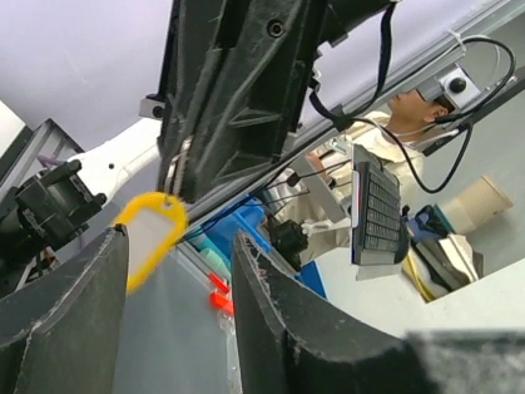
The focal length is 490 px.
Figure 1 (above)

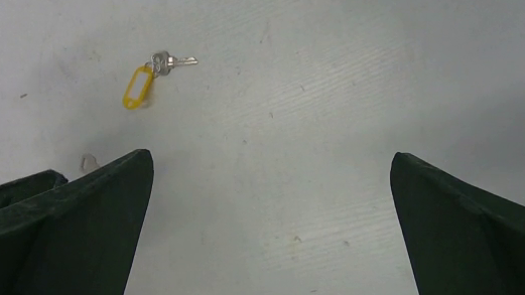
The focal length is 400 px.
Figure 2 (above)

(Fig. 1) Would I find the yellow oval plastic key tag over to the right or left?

left

